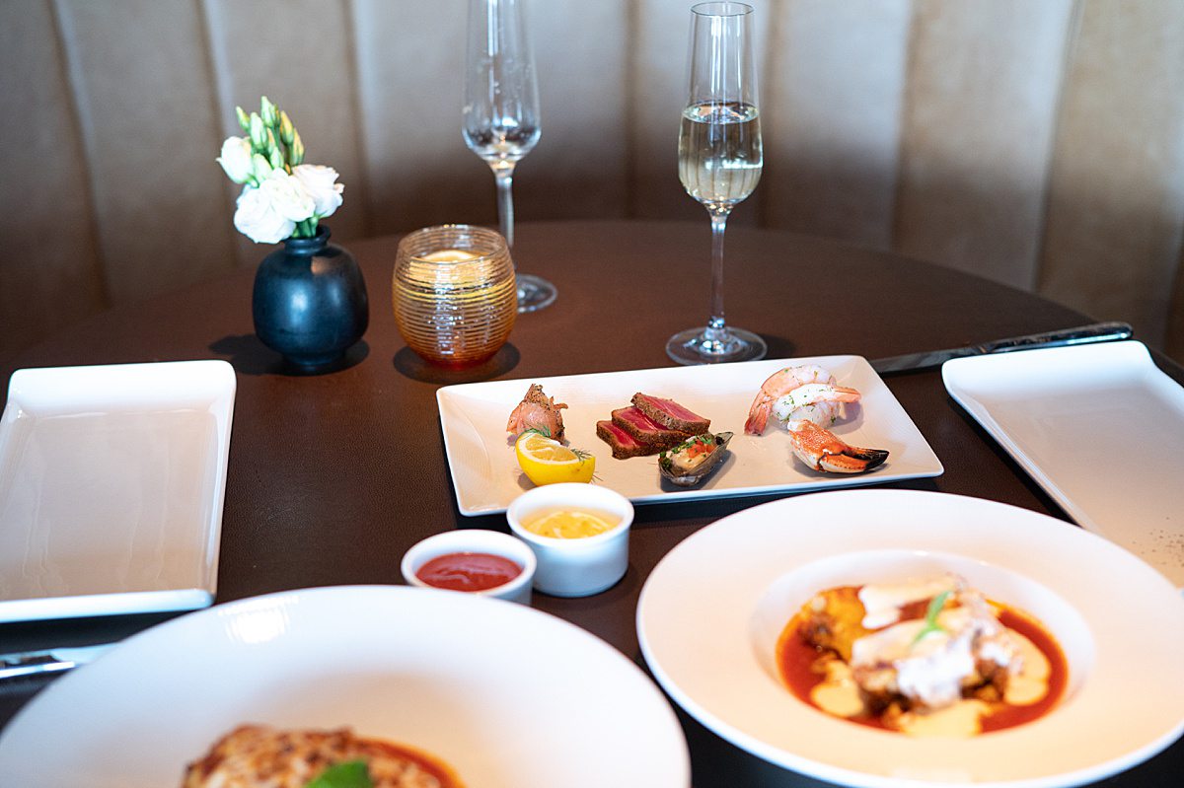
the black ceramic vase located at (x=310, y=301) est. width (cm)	7
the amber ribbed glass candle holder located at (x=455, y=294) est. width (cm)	8
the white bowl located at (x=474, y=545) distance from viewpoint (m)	0.92
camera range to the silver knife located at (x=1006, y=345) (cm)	115
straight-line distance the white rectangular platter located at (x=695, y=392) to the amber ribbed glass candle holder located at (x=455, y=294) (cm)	17
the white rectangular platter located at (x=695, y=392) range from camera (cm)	111
